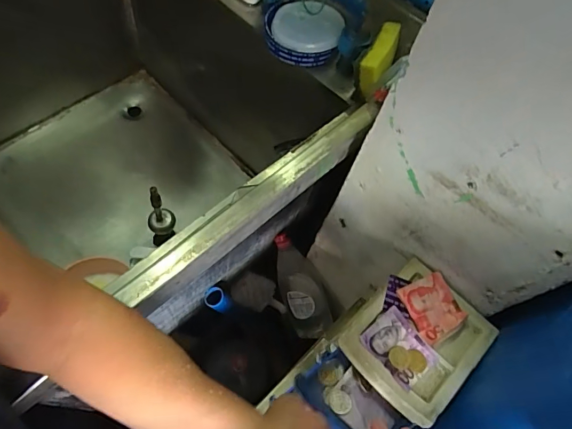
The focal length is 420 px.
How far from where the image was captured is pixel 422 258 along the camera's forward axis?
1.877 ft

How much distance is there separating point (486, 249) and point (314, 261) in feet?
1.28

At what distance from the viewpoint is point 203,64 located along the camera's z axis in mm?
919

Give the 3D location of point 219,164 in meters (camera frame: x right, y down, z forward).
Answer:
(-0.163, -0.123, 1.000)

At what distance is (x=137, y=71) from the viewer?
1073mm

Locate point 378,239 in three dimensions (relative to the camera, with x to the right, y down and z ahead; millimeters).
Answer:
(134, 37, 623)

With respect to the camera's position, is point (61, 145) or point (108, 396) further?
point (61, 145)

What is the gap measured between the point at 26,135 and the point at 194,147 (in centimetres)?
40.6

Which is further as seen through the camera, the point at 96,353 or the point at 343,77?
the point at 343,77

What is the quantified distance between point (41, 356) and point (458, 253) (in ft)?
1.48

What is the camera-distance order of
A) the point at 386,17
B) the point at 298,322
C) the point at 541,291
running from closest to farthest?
the point at 541,291, the point at 386,17, the point at 298,322

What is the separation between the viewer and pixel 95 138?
3.292ft

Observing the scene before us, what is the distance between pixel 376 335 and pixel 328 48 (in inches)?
15.92

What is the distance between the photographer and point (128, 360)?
0.33 meters

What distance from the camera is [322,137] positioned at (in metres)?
0.55

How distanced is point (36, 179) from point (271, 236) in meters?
0.57

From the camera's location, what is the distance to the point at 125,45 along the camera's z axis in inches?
39.23

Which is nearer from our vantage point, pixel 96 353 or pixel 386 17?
pixel 96 353

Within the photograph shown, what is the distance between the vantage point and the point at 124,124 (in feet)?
3.44

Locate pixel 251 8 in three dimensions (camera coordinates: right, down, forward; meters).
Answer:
(-0.059, -0.342, 0.685)

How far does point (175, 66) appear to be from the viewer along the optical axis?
100.0 cm

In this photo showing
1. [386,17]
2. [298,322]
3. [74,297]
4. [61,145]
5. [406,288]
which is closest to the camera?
[74,297]
